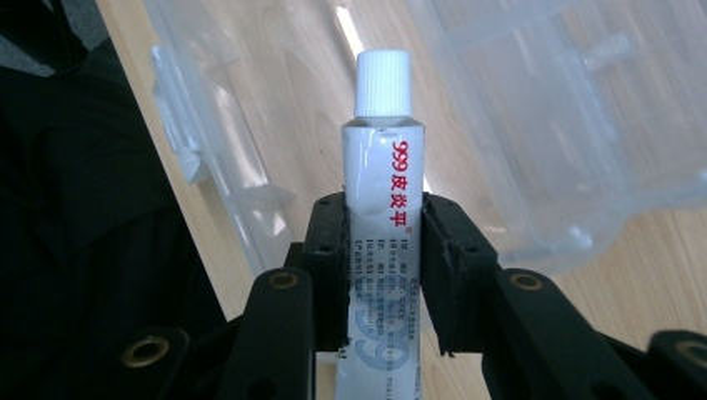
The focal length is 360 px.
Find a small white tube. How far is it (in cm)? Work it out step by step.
Location: (384, 135)
Edge pixels: (350, 224), (418, 225)
Span in the image = sqrt((418 - 350)**2 + (225 - 224)**2) = 68 px
Real span ~ 1.8 cm
Depth = focal length * real span / span in the image = 360 * 1.8 / 68 = 9.5 cm
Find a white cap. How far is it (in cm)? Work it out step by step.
Location: (381, 64)
Edge pixels: (382, 50), (382, 115)
Span in the image = 115 - 50 = 65 px
Real span ~ 1.6 cm
Depth = focal length * real span / span in the image = 360 * 1.6 / 65 = 8.9 cm
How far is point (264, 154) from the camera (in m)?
0.285
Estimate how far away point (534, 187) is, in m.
0.281
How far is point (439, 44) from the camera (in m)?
0.287
